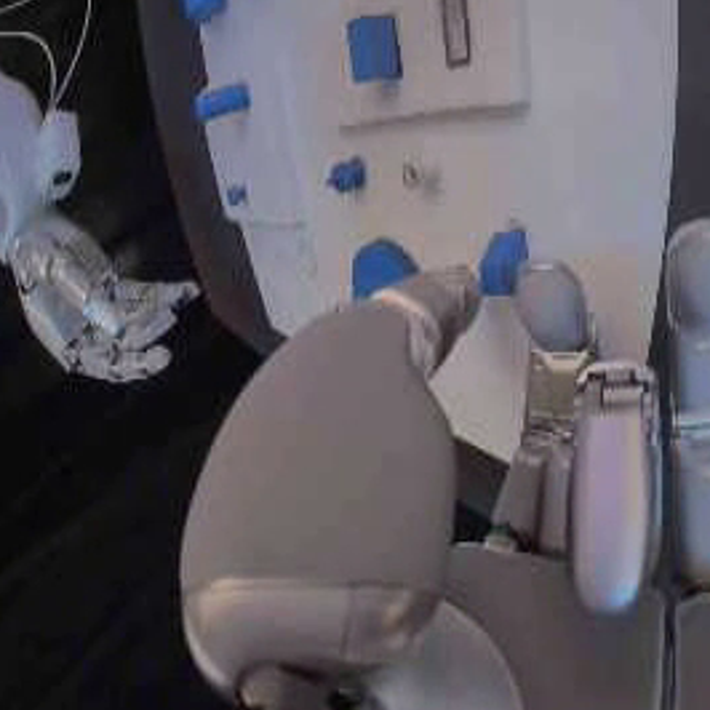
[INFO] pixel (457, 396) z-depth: 22.5cm
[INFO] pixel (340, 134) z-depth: 20.1cm
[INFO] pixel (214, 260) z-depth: 56.6cm
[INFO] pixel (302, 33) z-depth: 18.6cm
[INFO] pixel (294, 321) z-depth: 39.0cm
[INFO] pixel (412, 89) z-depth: 14.0cm
